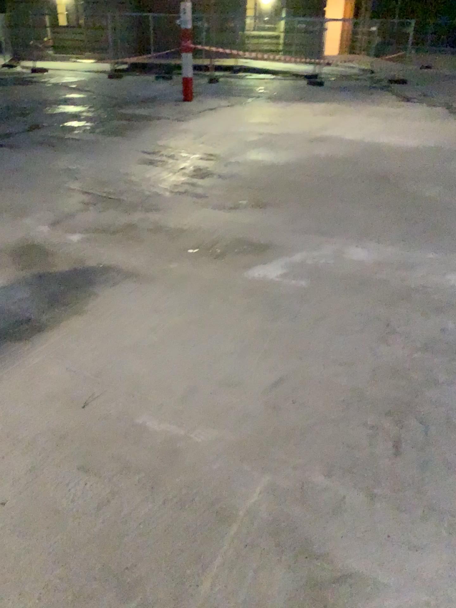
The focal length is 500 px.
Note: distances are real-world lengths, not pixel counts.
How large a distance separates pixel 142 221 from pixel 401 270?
208cm

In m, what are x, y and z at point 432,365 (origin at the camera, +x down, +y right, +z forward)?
(0.34, 1.01, 2.48)

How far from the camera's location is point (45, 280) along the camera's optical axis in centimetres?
318

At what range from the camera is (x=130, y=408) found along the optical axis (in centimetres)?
209

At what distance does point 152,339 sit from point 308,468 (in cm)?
109

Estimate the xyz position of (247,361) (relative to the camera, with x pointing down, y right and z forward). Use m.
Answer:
(0.31, 0.10, 2.44)

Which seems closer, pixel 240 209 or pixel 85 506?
pixel 85 506

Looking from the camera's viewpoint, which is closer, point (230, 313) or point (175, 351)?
point (175, 351)

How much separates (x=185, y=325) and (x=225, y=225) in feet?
5.37

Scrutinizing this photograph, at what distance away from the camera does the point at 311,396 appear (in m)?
2.20

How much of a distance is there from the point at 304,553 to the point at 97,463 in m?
0.78

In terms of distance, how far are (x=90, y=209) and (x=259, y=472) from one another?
10.4 ft

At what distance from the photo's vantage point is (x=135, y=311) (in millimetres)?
2846

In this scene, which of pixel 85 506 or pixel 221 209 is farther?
pixel 221 209

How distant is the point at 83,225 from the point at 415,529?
328 cm

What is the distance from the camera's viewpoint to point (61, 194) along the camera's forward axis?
181 inches

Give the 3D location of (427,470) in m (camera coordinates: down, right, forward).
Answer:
(0.63, 0.73, 1.83)

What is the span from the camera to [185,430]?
1.98 meters

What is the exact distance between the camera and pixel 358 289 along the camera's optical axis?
3223mm

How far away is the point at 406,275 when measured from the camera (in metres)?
3.46

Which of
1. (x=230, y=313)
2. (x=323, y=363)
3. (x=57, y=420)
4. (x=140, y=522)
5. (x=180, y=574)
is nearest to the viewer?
(x=180, y=574)

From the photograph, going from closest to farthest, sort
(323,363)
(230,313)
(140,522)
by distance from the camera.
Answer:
(140,522)
(323,363)
(230,313)

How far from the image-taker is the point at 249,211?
447 cm
